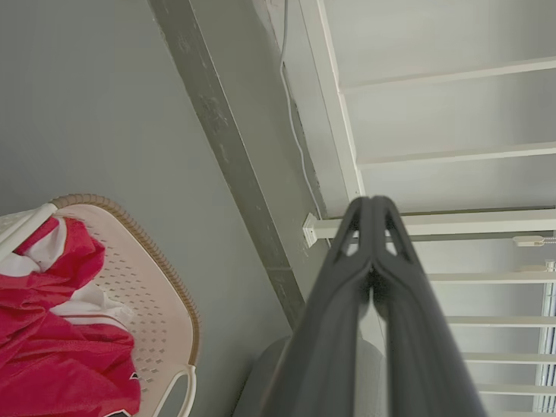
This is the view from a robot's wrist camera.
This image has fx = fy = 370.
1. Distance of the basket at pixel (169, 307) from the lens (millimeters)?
515 millimeters
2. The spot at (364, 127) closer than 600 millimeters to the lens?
no
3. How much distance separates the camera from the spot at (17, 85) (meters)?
0.487 meters
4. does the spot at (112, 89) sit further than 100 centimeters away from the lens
no
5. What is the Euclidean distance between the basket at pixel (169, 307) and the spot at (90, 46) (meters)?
0.384 meters
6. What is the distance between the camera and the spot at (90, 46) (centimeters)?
57.4 centimeters
